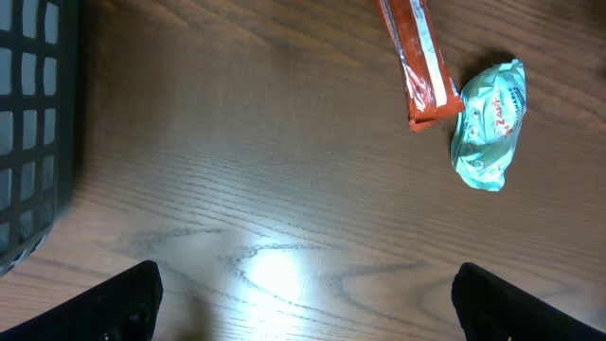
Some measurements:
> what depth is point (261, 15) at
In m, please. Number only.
0.273
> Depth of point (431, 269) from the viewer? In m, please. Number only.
0.343
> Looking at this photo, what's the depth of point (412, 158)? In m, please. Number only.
0.314
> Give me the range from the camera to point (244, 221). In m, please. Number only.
0.315
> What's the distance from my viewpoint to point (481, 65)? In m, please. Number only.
0.299
